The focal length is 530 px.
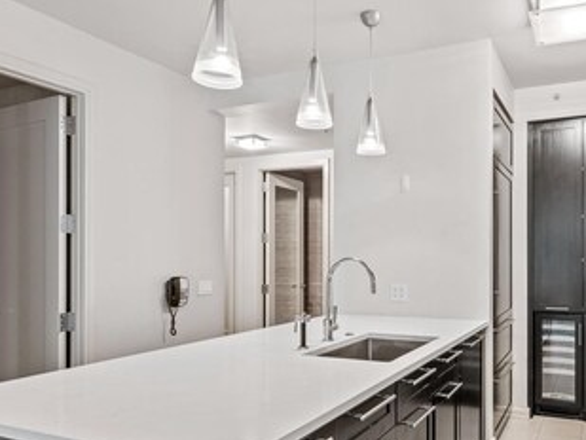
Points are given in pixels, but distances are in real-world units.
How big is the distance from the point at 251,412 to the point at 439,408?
120 cm

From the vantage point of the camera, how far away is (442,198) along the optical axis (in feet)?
11.2

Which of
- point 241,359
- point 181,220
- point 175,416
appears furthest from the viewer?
point 181,220

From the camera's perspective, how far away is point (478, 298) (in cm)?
322

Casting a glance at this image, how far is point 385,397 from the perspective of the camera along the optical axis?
1.72 m

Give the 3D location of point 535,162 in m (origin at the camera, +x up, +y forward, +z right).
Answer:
(0.48, 4.14, 2.03)

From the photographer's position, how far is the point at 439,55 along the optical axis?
11.5 feet

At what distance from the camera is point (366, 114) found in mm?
2784

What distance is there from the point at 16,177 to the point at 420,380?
123 inches

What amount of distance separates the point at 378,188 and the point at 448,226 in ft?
1.91

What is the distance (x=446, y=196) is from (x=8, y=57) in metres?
2.65

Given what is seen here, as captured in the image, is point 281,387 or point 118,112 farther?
point 118,112

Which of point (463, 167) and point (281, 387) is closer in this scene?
point (281, 387)

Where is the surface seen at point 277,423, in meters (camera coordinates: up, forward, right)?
(-0.49, 1.26, -0.03)

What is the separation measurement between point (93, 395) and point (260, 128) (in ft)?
13.3

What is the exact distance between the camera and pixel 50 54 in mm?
3467

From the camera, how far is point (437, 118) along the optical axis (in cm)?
348

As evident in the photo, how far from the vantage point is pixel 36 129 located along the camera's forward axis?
3.76 meters

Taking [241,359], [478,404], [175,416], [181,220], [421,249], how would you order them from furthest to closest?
[181,220]
[421,249]
[478,404]
[241,359]
[175,416]

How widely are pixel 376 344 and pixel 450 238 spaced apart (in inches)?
39.4

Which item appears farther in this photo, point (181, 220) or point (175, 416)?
point (181, 220)

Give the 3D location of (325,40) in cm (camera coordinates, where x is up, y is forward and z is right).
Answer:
(116, 353, 24)

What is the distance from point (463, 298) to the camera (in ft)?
10.7
